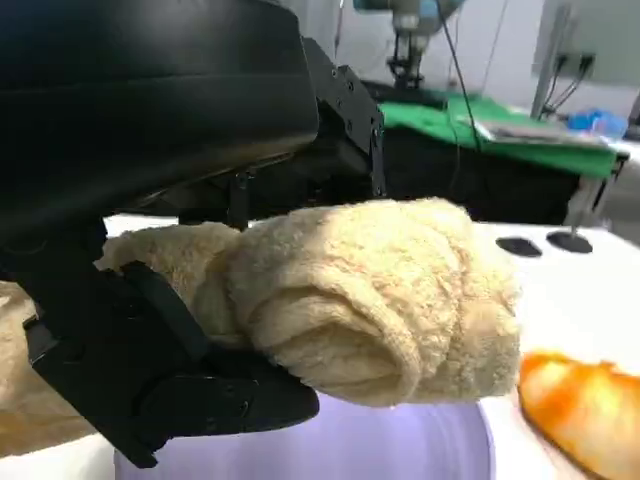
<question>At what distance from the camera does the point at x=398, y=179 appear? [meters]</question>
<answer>The depth is 0.828 m.</answer>
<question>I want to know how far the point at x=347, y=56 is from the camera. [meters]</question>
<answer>1.743 m, roughly.</answer>
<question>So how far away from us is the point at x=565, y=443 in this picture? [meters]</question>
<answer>About 0.228 m from the camera.</answer>
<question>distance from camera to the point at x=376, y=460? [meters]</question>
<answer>Its depth is about 0.215 m.</answer>
